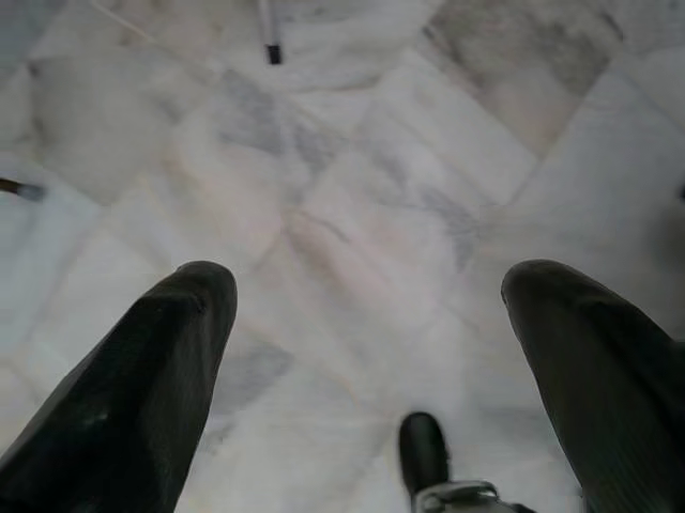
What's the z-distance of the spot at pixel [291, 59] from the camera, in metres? ~0.76 metres
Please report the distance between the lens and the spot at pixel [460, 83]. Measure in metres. ~0.74 metres
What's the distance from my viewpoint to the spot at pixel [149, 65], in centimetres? ~80 centimetres
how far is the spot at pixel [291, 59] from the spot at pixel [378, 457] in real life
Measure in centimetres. ~67 centimetres
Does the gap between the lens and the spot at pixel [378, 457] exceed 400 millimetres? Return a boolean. true
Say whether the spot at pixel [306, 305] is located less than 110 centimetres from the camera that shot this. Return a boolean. true
